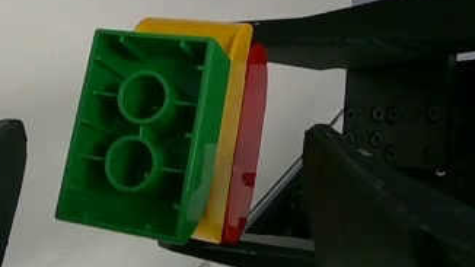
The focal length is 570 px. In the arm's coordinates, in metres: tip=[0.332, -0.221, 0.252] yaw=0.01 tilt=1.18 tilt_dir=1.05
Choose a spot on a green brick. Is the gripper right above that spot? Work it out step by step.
Green brick: pixel (152, 102)
Where the gripper would land: (160, 133)
Offset right in the picture: about -0.008 m
Offset up in the picture: about 0.008 m
Picture right, in the arm's axes = (cos(yaw), sin(yaw)) = (cos(0.01), sin(0.01)) = (1.000, 0.010)
Picture up, in the arm's axes = (-sin(yaw), cos(yaw)) = (-0.010, 1.000)
Move = offset right * picture right + offset up * picture up = -0.008 * (1.000, 0.010) + 0.008 * (-0.010, 1.000) = (-0.008, 0.008) m
New position = tip + move = (0.332, -0.221) + (-0.008, 0.008) = (0.324, -0.213) m
Distance to move = sqrt((-0.008)^2 + 0.008^2) = 0.011 m
Lined up (within 0.02 m)? 0.011 < 0.02, so yes
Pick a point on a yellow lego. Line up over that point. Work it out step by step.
Yellow lego: pixel (233, 37)
Where the gripper would land: (160, 133)
Offset right in the picture: about 0.016 m
Offset up in the picture: about 0.026 m
Picture right, in the arm's axes = (cos(yaw), sin(yaw)) = (cos(0.01), sin(0.01)) = (1.000, 0.010)
Picture up, in the arm's axes = (-sin(yaw), cos(yaw)) = (-0.010, 1.000)
Move = offset right * picture right + offset up * picture up = 0.016 * (1.000, 0.010) + 0.026 * (-0.010, 1.000) = (0.016, 0.026) m
New position = tip + move = (0.332, -0.221) + (0.016, 0.026) = (0.348, -0.195) m
Distance to move = sqrt(0.016^2 + 0.026^2) = 0.031 m
Lined up already (within 0.02 m)? 0.031 >= 0.02, so no
